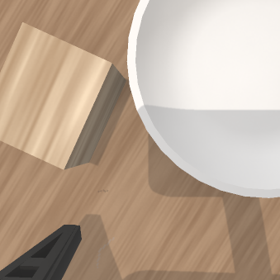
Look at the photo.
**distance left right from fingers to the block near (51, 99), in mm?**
left by 51 millimeters

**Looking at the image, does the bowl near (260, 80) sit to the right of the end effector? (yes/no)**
yes

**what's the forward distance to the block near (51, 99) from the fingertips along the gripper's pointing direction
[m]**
~0.006 meters

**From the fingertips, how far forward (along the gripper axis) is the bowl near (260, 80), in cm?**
~3.1 centimeters

